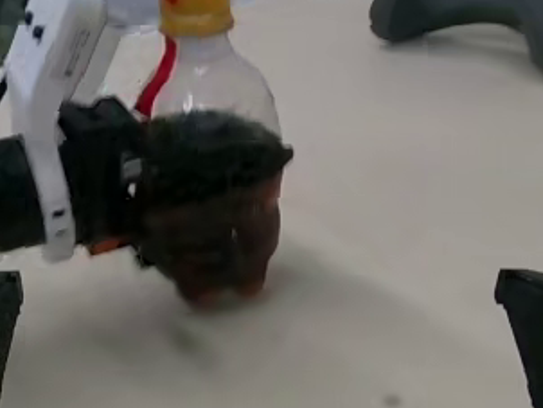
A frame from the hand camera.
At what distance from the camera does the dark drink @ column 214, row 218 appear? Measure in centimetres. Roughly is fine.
about 31 centimetres
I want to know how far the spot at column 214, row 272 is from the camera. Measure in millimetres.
about 330 millimetres
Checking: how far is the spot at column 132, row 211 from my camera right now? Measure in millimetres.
about 298 millimetres
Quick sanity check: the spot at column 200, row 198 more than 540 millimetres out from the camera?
nope
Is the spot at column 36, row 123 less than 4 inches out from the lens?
nope
